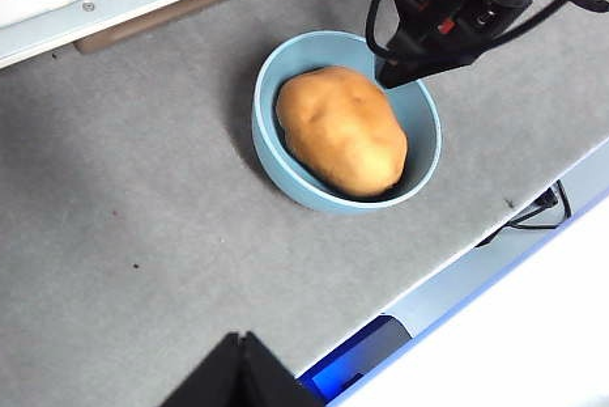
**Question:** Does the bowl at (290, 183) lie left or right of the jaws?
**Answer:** right

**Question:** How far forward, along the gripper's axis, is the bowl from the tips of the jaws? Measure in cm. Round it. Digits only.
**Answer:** 25

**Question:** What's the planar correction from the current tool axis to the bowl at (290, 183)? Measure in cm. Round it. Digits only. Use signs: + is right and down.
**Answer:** 3, 3

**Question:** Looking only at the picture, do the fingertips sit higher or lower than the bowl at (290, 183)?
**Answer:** lower

